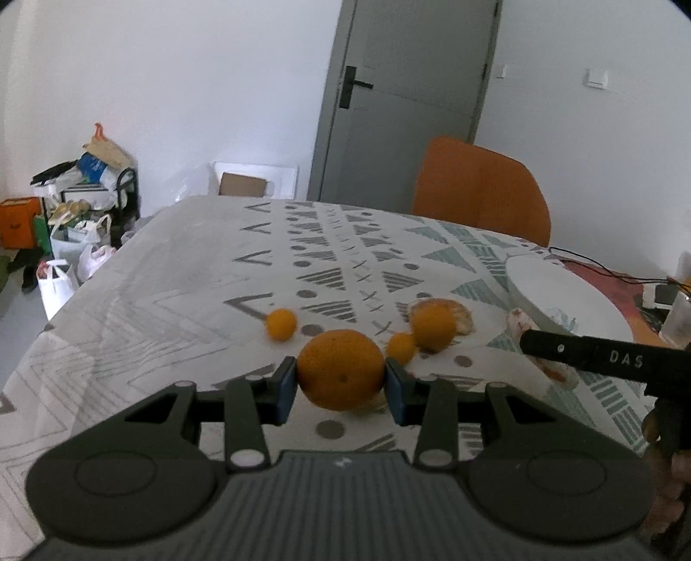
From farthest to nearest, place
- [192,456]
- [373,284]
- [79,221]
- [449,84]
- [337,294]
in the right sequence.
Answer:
[449,84] > [79,221] > [373,284] > [337,294] > [192,456]

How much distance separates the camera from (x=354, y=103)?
4.847ft

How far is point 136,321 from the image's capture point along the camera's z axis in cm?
22.4

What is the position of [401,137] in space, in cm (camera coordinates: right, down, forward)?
(32.2, -83.2, 160.1)

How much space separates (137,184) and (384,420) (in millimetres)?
1919

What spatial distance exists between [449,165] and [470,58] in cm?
122.9

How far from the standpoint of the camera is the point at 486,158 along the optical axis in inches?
32.46

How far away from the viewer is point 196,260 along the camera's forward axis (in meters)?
0.319

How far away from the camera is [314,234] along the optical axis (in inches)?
16.56

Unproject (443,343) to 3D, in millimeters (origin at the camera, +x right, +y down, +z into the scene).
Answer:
(84, 46, 258)

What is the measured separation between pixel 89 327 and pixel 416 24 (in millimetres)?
1875

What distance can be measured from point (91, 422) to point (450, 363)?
0.275 m

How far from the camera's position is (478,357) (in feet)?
0.884

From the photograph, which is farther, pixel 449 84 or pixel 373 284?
pixel 449 84

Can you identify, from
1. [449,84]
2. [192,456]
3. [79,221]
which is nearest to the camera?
[192,456]

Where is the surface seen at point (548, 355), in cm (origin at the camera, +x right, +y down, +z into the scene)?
(12.1, 3.9, 15.9)

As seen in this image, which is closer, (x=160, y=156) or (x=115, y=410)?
(x=115, y=410)

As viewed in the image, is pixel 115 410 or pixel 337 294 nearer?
pixel 115 410

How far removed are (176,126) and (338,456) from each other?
6.076ft

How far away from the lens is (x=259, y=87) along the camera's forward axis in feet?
4.509

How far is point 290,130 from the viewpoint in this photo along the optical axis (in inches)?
59.98

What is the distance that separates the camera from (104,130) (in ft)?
4.259

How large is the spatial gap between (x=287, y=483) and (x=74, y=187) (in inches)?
80.63
